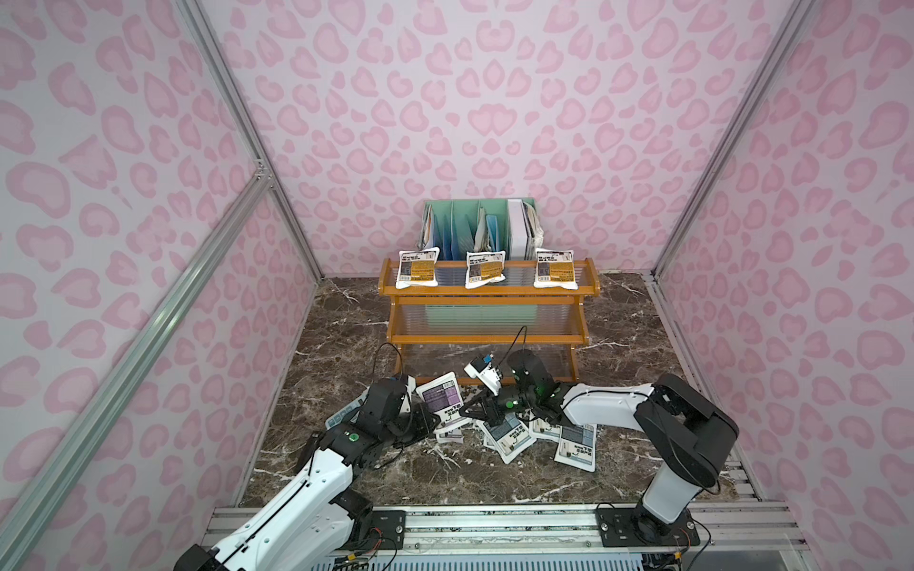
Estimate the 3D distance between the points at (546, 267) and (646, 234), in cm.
54.5
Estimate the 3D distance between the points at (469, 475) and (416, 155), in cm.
82.4
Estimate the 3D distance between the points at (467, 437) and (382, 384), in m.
0.334
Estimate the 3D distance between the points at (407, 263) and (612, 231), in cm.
70.4
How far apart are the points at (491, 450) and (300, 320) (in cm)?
74.6
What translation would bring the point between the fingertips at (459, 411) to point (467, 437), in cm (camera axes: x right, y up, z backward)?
1.8, -8.3, -6.2
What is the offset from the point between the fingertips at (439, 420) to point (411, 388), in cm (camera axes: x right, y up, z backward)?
-5.7, 8.1, 3.6
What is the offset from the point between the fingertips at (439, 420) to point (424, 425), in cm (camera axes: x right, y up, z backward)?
-2.1, 2.3, 10.1
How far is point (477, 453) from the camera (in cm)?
85.9
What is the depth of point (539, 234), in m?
0.968
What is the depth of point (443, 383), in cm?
84.5
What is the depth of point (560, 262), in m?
0.821
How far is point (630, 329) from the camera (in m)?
1.087
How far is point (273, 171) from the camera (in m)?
0.956
